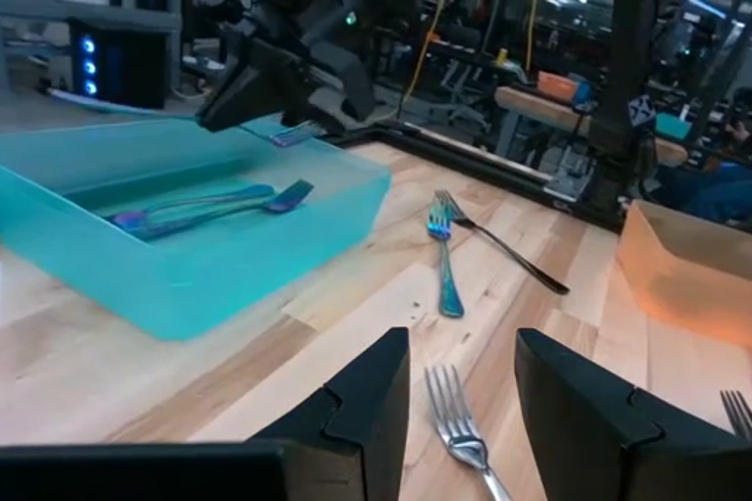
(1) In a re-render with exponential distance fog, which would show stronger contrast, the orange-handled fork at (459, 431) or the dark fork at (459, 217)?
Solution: the orange-handled fork
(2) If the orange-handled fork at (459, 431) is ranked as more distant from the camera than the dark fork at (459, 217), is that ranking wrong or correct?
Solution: wrong
